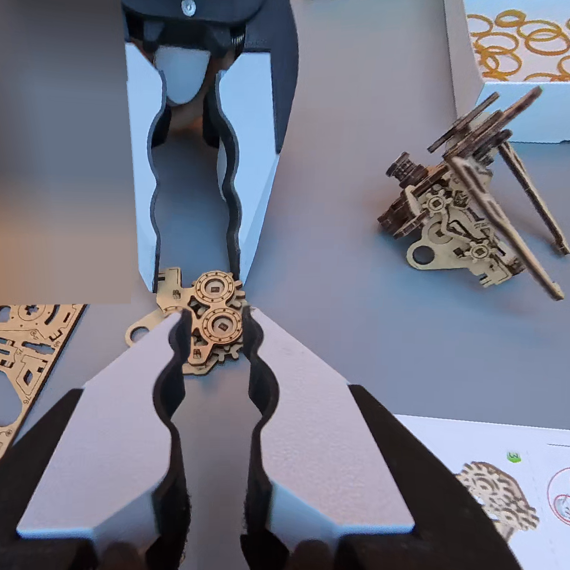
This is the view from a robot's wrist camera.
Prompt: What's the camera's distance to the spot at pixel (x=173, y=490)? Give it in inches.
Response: 2.5

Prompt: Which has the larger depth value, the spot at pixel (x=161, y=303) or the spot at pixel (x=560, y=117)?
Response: spot at pixel (x=560, y=117)

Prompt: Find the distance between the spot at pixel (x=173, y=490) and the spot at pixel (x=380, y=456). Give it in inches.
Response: 1.7

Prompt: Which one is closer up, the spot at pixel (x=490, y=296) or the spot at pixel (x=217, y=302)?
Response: spot at pixel (x=217, y=302)

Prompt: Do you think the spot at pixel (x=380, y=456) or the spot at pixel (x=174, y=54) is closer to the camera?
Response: spot at pixel (x=380, y=456)

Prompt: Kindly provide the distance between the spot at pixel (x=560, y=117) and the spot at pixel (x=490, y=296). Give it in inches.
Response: 4.9

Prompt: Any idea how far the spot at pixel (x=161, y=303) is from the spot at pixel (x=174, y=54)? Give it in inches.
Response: 4.5

